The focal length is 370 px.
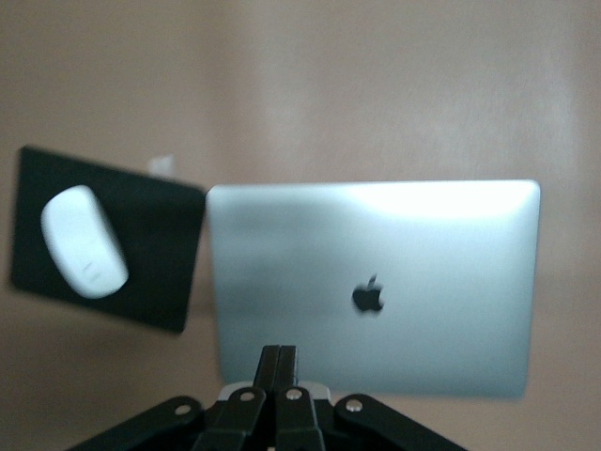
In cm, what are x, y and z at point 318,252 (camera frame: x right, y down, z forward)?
(1.5, 2.2, 35.1)

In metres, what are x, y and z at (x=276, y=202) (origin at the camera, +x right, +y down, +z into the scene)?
(-0.026, -0.026, 0.349)

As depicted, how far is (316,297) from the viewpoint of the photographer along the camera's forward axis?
0.359 metres

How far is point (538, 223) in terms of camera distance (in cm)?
32.9

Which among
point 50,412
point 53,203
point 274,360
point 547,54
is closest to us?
point 274,360

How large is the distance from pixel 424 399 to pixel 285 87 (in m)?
0.337

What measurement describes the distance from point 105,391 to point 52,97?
0.322 m

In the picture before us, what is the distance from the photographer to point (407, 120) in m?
0.328

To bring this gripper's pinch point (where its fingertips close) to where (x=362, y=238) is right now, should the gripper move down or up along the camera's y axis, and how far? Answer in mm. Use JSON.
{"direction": "up", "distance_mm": 54}

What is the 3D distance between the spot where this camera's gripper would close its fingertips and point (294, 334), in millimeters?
208

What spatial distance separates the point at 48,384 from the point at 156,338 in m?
0.151

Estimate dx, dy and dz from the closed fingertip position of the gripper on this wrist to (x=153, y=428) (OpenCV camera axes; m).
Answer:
(-0.031, -0.007, -0.065)

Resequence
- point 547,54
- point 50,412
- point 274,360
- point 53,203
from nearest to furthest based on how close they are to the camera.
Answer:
point 274,360, point 547,54, point 53,203, point 50,412

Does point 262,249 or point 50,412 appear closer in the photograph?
point 262,249

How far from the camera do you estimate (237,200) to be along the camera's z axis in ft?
1.155

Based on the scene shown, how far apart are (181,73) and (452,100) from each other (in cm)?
25.1

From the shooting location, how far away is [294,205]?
13.67 inches

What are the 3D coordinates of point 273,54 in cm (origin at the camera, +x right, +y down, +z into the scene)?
(-2.7, -16.0, 33.2)

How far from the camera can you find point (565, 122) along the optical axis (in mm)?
314

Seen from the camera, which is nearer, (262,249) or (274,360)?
(274,360)

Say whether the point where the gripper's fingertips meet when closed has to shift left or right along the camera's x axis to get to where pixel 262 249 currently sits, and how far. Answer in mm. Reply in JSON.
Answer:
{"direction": "left", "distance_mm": 30}

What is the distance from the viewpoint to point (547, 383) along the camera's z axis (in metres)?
0.352

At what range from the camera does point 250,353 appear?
0.377 metres

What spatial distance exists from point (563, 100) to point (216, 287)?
36.1 cm

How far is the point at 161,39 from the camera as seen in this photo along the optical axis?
34.1 cm

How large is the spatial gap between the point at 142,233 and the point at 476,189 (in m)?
0.329
